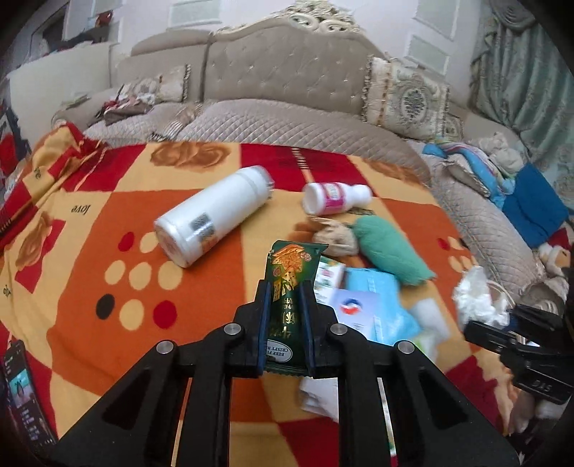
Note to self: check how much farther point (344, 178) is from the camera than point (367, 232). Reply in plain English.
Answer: Behind point (367, 232), at a greater camera distance, sits point (344, 178), by 0.169 m.
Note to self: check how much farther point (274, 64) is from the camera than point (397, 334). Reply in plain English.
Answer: Behind point (397, 334), at a greater camera distance, sits point (274, 64), by 0.943 m.
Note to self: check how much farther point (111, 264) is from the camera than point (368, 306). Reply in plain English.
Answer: Behind point (368, 306), at a greater camera distance, sits point (111, 264), by 0.031 m.
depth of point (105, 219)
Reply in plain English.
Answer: In camera coordinates, point (105, 219) has a depth of 0.270 m.
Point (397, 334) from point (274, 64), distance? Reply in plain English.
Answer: The Euclidean distance from point (397, 334) to point (274, 64) measures 1.537 m.
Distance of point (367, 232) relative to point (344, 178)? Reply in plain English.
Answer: The direct distance between point (344, 178) and point (367, 232) works out to 0.203 m.
